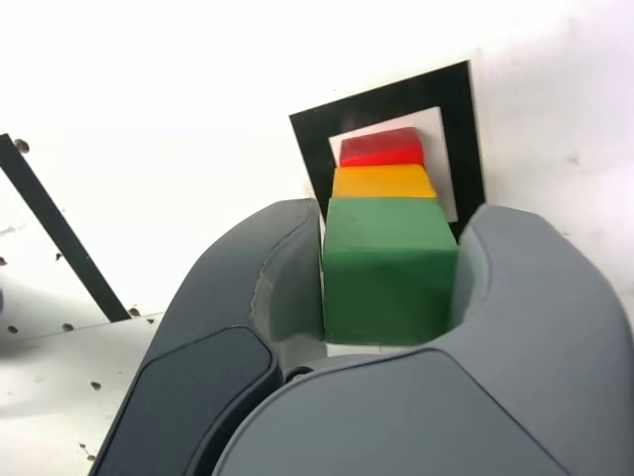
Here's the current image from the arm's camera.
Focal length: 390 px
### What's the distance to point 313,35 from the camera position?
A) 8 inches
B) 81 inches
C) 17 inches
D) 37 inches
A)

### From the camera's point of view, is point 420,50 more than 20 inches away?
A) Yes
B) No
B)

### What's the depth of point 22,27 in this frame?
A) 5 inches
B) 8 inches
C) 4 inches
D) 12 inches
B)

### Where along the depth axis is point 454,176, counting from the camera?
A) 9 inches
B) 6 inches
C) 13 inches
A)

